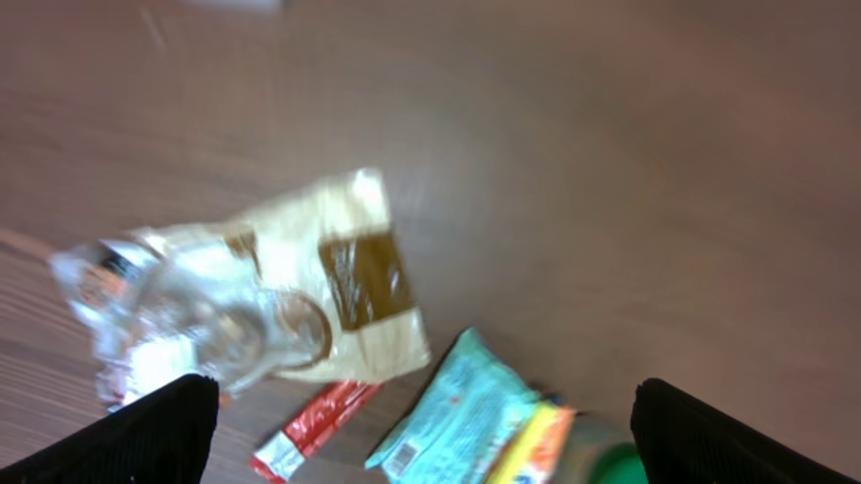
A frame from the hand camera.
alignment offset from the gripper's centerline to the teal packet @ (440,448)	0.010 m to the right / 0.210 m down.
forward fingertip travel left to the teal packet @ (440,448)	0.163 m.
